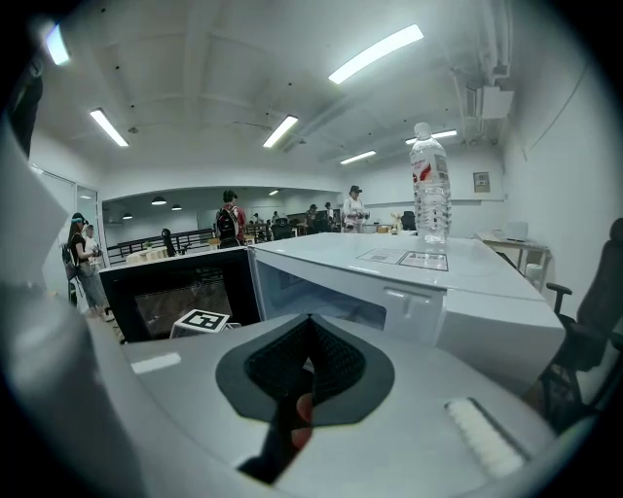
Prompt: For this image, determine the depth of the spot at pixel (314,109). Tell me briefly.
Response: The distance from the camera to the spot at pixel (314,109) is 2780 millimetres.

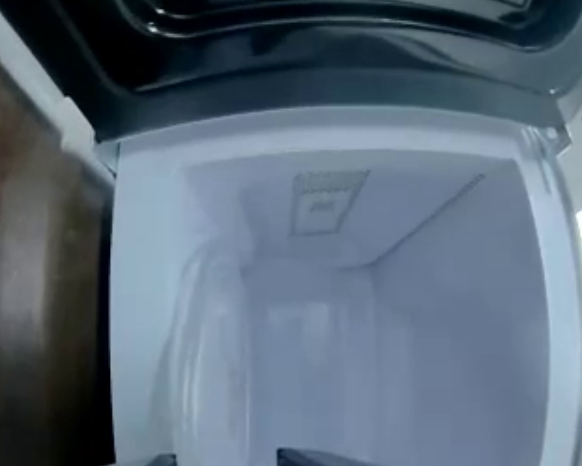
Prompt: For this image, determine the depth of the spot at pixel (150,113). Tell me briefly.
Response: The distance from the camera to the spot at pixel (150,113) is 106 millimetres.

